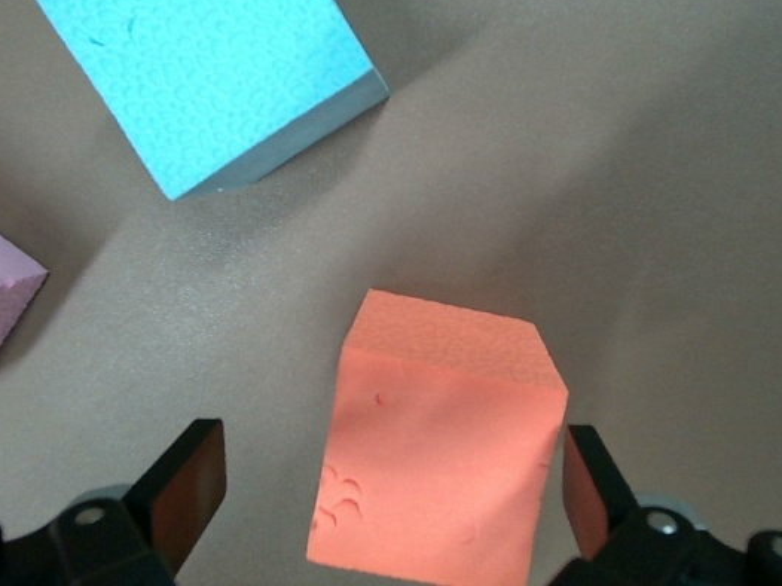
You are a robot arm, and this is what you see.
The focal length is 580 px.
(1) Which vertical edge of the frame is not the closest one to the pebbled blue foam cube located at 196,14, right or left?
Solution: right
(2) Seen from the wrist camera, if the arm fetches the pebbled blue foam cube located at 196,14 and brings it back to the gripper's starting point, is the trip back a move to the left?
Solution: no
